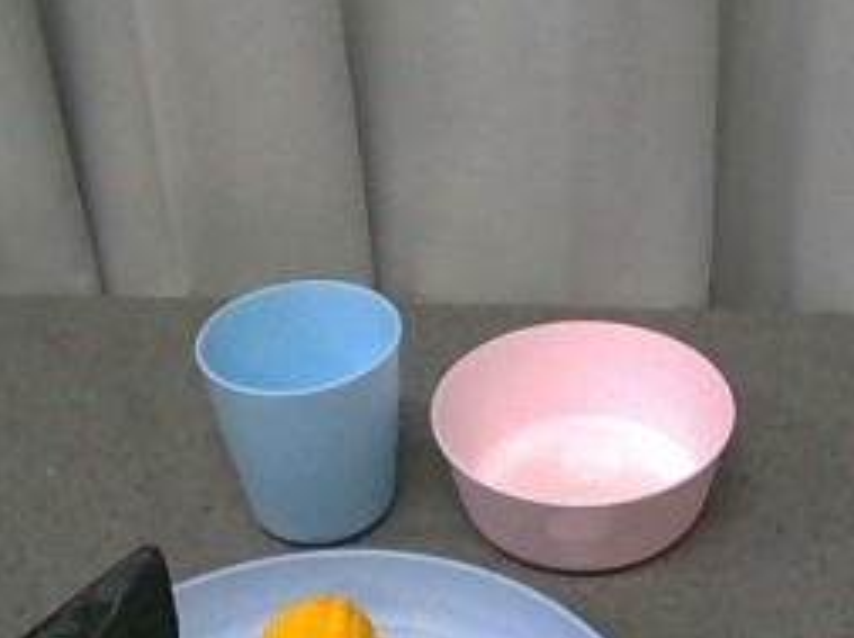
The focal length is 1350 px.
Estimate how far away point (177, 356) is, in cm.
64.2
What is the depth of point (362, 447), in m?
0.507
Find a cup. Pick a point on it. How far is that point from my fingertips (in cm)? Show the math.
Where the fingertips would meet: pixel (694, 581), depth ≈ 10.0 cm
Cup: pixel (298, 356), depth ≈ 54.5 cm
Forward = object depth - fingertip depth = 54.5 - 10.0 = 44.5 cm
Right of the fingertips ≈ -12.6 cm
Down from the fingertips ≈ 0.8 cm
Distance = √(forward² + right² + down²) = √(44.5² + (-12.6)² + 0.8²) = 46.3 cm
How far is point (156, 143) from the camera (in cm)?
64.9
